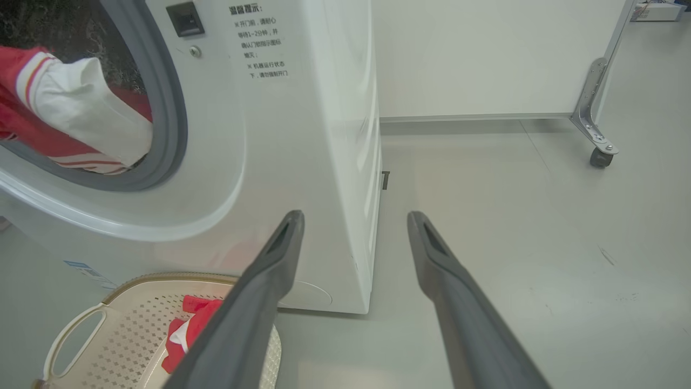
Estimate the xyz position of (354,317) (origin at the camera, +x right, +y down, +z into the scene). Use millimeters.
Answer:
(22, 199, 429)

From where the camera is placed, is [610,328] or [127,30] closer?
[127,30]

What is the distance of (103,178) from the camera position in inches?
11.67

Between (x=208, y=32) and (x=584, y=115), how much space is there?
2.903 ft

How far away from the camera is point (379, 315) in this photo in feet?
1.40

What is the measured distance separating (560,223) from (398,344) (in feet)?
1.31

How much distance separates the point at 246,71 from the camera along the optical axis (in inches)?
6.86

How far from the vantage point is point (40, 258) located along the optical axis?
64.0cm

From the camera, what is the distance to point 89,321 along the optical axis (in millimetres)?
351

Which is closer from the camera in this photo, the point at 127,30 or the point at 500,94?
the point at 127,30

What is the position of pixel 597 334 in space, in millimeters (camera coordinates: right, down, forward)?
(367, 200, 360)

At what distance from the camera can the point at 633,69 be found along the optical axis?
3.139ft

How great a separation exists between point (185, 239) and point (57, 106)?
178 mm

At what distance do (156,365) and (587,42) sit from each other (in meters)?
1.07

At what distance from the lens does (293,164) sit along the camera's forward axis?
223mm

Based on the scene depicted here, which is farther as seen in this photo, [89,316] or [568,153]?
[568,153]

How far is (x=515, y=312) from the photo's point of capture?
40.1cm

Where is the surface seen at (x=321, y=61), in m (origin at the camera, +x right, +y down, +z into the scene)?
(-0.013, -0.088, 0.176)

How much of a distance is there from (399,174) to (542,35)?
44.8 cm

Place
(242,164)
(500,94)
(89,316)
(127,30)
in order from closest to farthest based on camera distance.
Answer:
1. (127,30)
2. (242,164)
3. (89,316)
4. (500,94)

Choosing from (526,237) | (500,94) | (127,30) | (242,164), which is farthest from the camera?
(500,94)

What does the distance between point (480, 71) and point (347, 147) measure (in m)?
0.58

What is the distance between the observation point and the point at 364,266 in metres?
0.37
